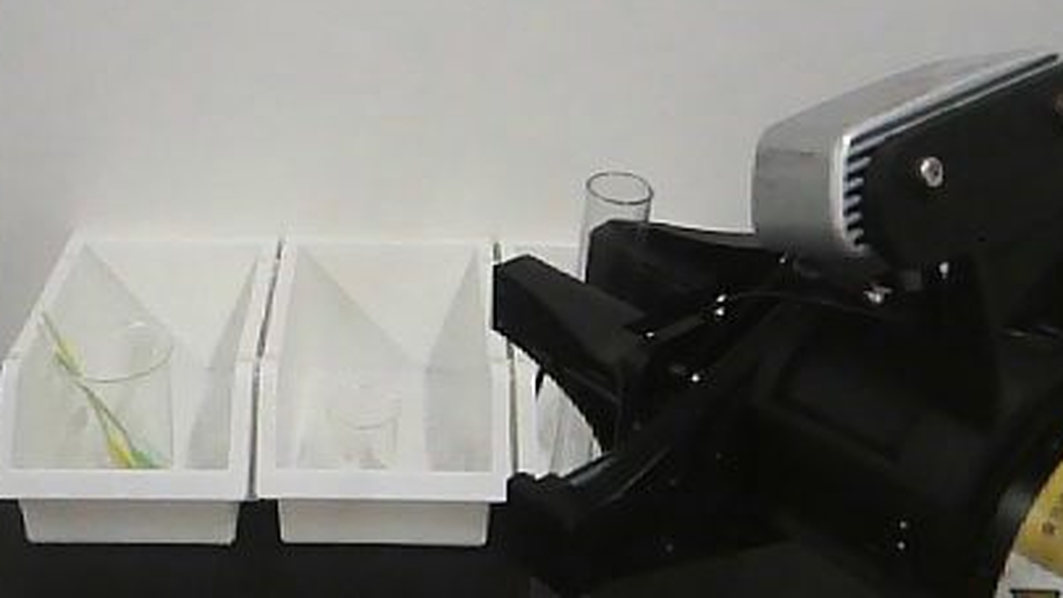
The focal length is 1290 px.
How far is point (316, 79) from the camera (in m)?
0.910
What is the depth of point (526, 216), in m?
0.945
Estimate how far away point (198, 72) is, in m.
0.907
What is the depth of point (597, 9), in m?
0.880
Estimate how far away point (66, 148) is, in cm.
92.8
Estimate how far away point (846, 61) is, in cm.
90.2
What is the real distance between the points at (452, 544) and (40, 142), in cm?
40.7
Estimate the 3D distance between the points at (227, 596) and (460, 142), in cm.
35.5
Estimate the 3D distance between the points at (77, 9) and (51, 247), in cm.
18.4
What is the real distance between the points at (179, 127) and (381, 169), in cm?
14.8
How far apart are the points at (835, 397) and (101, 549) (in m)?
0.627
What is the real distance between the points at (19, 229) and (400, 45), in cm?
31.4
